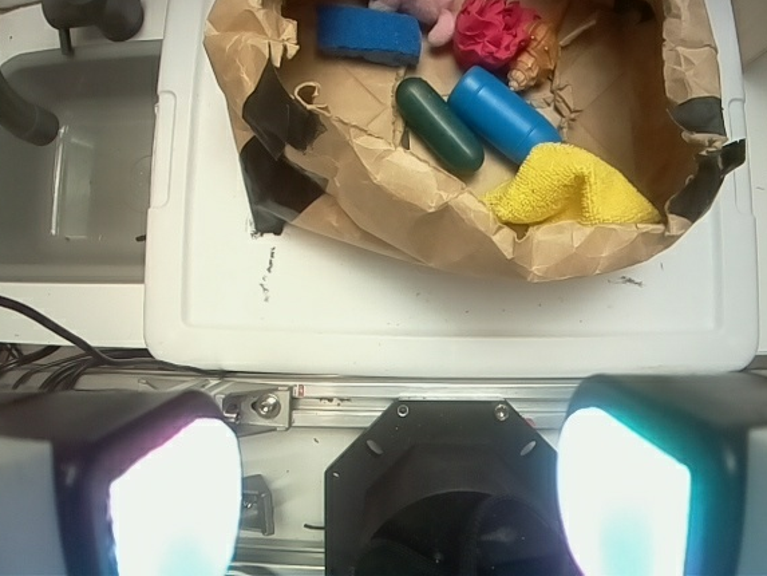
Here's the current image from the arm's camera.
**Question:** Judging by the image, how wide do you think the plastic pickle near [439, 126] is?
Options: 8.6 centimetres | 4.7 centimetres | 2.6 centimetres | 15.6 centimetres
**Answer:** 2.6 centimetres

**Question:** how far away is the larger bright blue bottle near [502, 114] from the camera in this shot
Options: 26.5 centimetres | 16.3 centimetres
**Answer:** 26.5 centimetres

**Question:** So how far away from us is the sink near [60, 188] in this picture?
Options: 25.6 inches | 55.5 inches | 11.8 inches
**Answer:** 11.8 inches

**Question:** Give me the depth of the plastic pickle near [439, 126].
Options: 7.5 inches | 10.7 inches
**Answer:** 10.7 inches

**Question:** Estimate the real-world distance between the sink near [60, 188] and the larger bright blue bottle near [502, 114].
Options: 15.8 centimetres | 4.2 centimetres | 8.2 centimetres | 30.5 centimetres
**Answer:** 30.5 centimetres

